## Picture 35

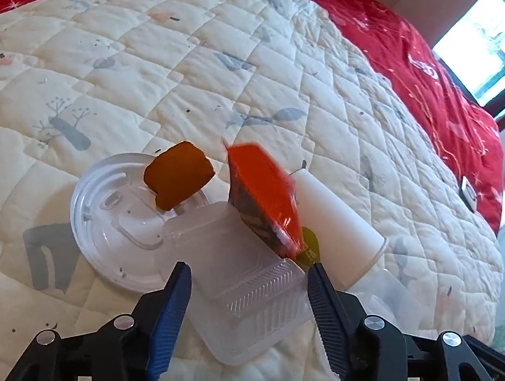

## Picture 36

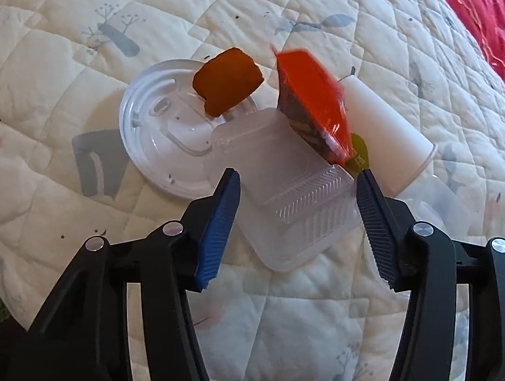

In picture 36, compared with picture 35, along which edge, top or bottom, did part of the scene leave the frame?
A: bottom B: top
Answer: B
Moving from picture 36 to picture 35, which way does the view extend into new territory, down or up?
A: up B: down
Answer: A
